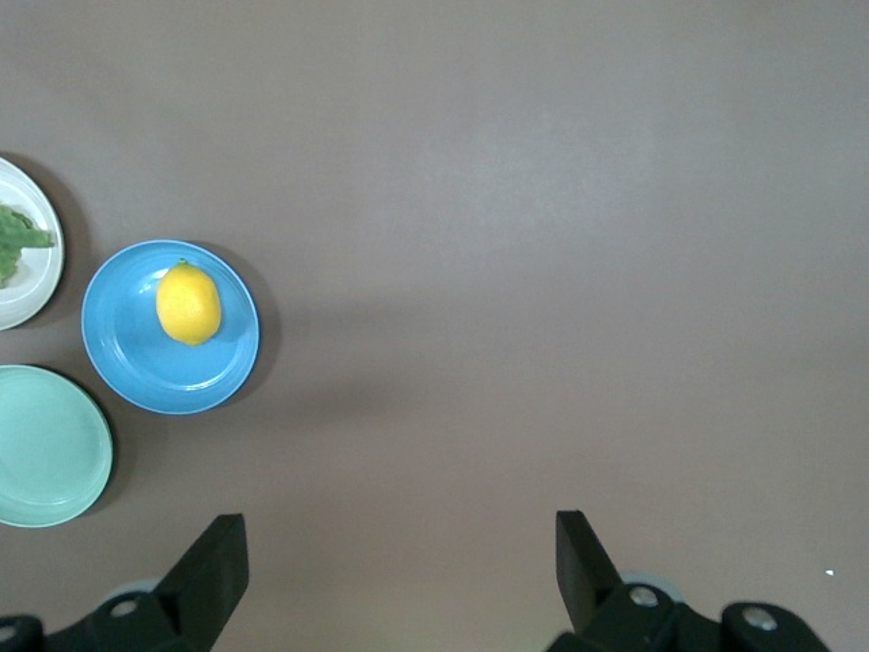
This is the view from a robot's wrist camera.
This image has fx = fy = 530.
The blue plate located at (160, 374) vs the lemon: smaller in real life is the lemon.
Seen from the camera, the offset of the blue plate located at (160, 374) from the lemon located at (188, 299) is 2.3 in to the left, 3.3 in down and 2.3 in forward.
